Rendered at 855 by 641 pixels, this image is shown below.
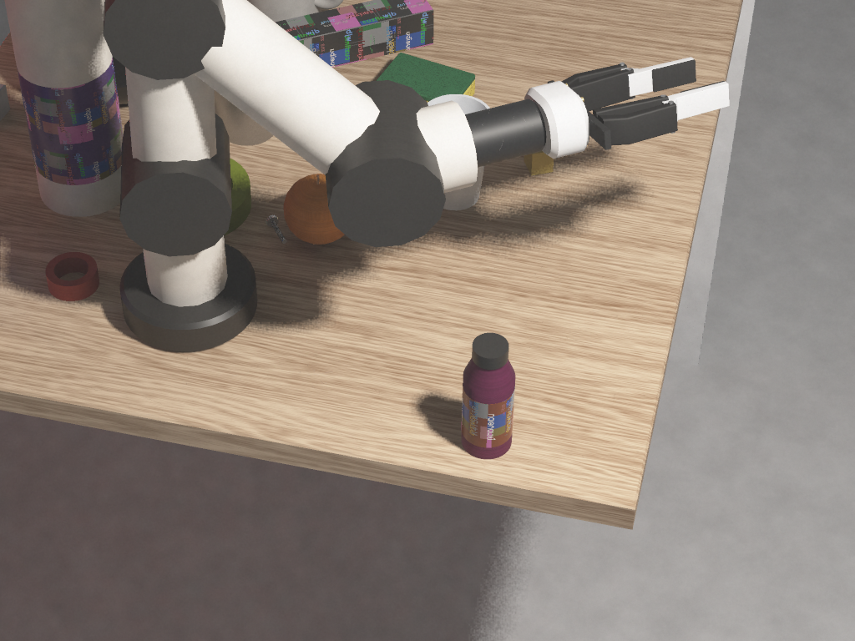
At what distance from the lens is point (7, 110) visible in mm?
1897

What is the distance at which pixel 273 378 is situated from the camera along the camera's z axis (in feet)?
5.34

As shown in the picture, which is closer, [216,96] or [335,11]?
[216,96]

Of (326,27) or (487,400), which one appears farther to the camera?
(326,27)

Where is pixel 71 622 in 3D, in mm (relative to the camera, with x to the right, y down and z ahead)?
(-457, 388, 2359)

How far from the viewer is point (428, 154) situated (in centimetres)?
146.5

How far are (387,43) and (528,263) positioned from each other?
359 millimetres

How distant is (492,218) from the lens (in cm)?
178.5

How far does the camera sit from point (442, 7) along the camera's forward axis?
6.696ft

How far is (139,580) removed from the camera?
240.8cm

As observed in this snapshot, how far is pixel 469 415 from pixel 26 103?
0.53m

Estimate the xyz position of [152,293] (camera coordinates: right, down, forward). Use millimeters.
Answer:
(-247, -24, 1652)

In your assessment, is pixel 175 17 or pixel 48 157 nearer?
pixel 175 17

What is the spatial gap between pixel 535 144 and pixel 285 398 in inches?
12.45

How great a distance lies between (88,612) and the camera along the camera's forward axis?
7.779 ft

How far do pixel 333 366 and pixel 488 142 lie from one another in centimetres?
26.7

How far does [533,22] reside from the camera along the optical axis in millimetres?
2020
